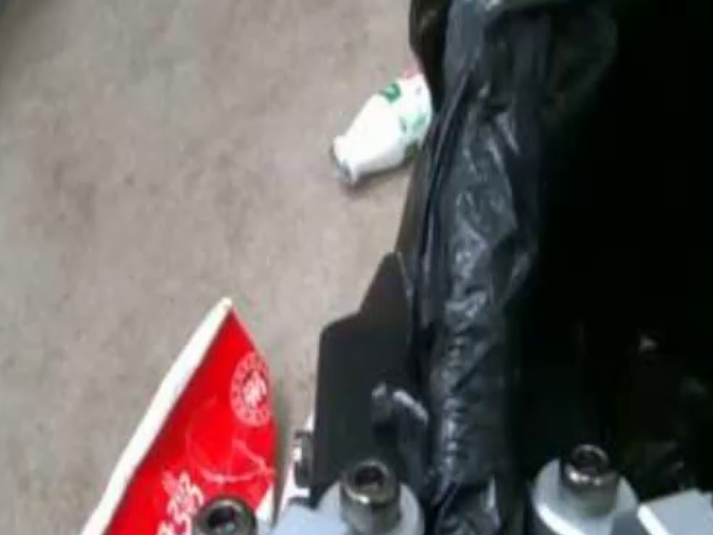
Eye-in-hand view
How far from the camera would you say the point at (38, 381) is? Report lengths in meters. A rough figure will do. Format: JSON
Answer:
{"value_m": 0.56}
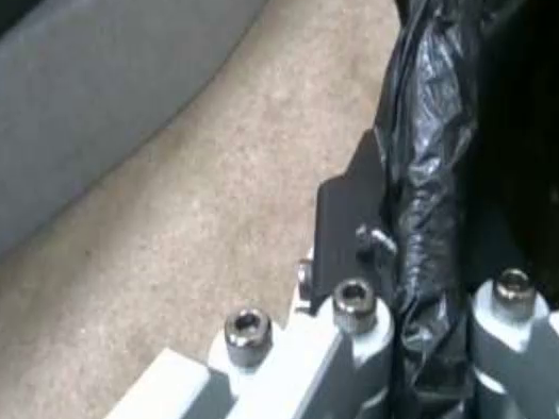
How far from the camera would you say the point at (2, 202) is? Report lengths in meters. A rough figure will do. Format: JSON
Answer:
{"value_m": 0.58}
